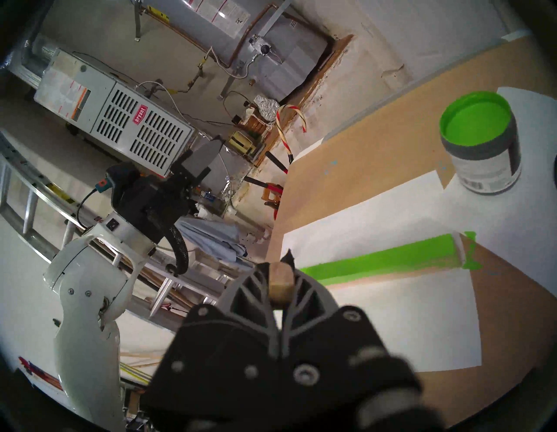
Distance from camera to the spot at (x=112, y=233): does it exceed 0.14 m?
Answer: Yes
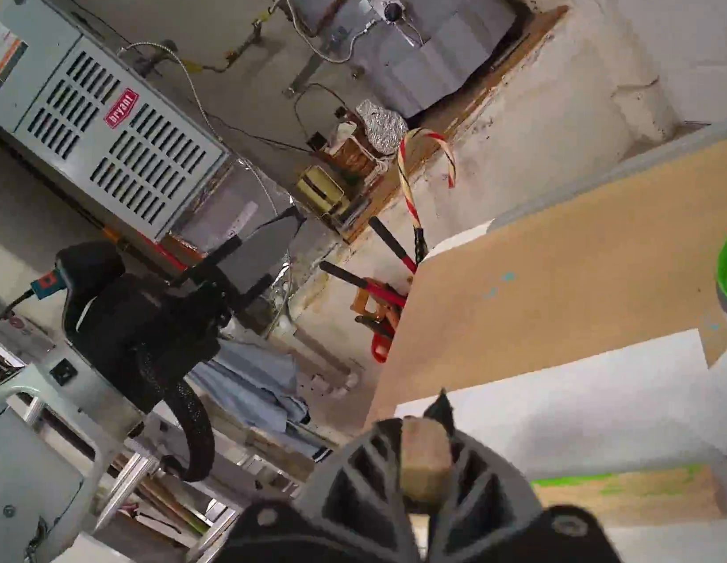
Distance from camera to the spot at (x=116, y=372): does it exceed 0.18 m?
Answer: Yes
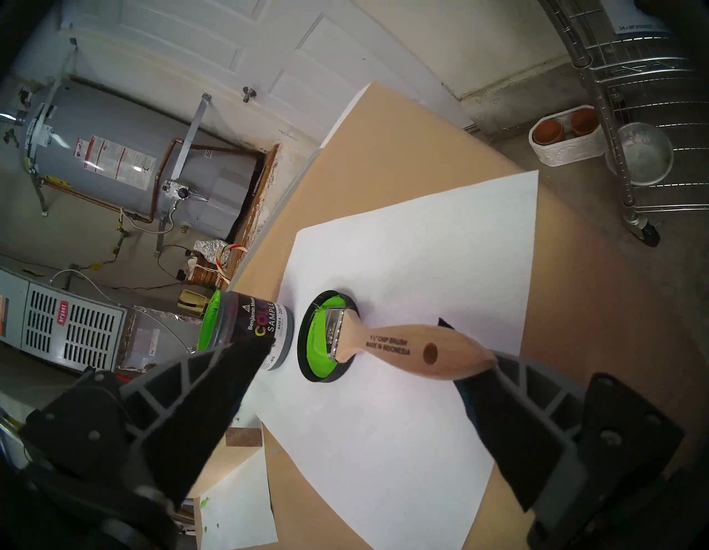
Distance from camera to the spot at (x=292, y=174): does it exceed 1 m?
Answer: Yes
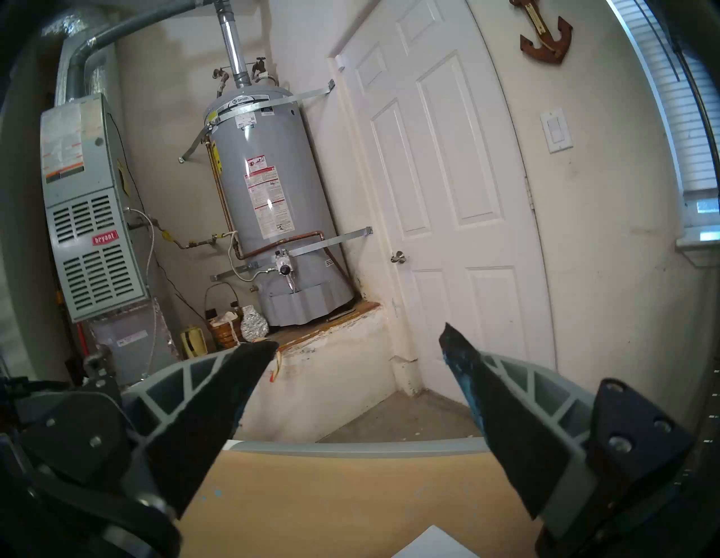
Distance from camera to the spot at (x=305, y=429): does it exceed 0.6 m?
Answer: Yes
